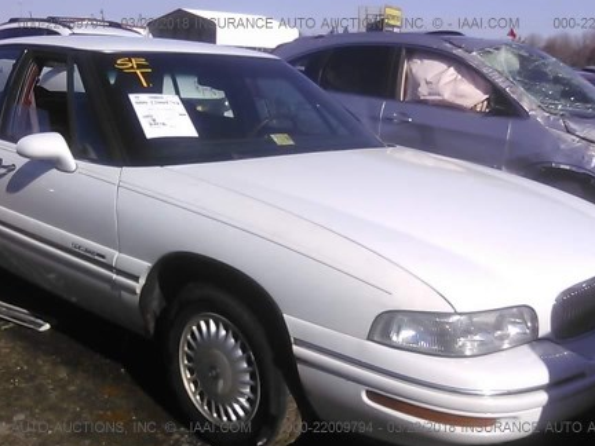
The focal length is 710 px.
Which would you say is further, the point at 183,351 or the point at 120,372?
the point at 120,372

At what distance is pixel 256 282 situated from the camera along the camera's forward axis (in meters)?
2.48

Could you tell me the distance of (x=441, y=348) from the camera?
7.19 feet

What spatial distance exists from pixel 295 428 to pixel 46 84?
2152 millimetres

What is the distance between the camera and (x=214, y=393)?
2807mm

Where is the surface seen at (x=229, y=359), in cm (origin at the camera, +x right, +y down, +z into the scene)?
(-26, 53, 271)

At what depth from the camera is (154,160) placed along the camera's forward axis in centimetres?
298

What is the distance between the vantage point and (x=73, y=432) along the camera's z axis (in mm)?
2931

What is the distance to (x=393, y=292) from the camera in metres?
2.21

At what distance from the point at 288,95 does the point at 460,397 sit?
7.02 feet

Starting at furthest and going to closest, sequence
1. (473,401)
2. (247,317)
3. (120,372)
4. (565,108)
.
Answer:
(565,108), (120,372), (247,317), (473,401)

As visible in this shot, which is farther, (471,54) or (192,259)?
(471,54)

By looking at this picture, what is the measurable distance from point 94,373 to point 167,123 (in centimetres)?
130

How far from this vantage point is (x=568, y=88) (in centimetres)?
583

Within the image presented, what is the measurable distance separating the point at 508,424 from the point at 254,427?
3.15 ft

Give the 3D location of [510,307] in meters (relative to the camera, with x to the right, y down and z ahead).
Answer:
(0.67, 0.27, 2.26)

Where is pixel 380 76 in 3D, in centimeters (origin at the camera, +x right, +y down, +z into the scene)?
(67, -118, 585)

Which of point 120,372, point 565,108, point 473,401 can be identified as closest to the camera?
point 473,401

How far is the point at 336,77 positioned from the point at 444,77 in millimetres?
958

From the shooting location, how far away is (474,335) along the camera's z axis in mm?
2211

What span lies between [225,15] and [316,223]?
808 inches

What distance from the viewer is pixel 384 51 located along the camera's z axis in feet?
19.2

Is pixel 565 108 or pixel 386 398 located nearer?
pixel 386 398
